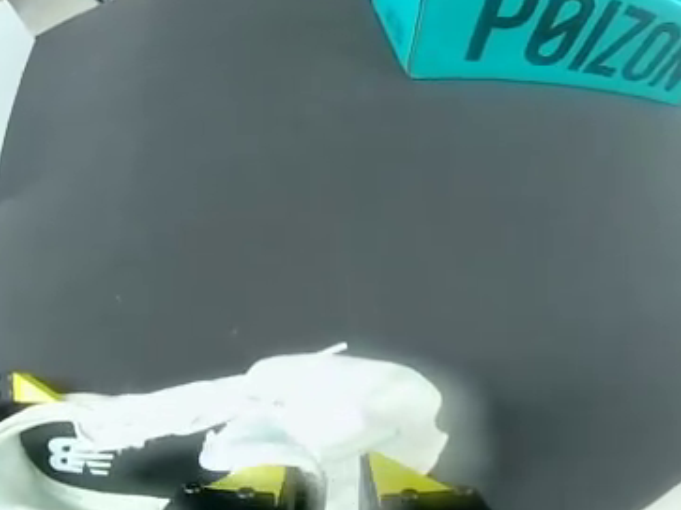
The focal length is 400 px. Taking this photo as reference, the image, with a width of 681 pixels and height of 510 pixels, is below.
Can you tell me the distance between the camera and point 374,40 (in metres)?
0.353

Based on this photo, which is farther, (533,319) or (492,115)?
(492,115)

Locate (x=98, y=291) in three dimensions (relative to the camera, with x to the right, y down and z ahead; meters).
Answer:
(-0.188, 0.023, 0.267)

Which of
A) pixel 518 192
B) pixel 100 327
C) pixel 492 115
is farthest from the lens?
pixel 492 115

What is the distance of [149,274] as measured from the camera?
0.272 m

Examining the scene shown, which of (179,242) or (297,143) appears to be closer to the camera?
(179,242)

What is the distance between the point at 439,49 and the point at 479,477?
337 mm

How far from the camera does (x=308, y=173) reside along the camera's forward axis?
0.984 ft

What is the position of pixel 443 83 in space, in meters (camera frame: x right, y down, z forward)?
(0.094, -0.161, 0.336)

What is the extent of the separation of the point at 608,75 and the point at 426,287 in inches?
12.92

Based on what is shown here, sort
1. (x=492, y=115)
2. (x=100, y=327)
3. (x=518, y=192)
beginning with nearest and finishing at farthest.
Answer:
1. (x=100, y=327)
2. (x=518, y=192)
3. (x=492, y=115)

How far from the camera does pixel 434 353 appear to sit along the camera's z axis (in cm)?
25.7

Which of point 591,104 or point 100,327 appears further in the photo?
point 591,104

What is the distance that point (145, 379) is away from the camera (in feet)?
0.809

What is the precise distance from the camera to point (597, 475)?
0.227 meters

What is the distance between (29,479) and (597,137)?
1.824ft

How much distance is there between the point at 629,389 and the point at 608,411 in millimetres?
30

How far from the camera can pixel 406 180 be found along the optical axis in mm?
300

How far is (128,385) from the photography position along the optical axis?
0.245 meters

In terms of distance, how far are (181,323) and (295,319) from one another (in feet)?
0.269

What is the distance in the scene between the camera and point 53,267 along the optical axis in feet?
0.895

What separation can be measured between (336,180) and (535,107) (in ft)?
0.700

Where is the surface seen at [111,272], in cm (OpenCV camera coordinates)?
(-17.7, 0.9, 27.2)
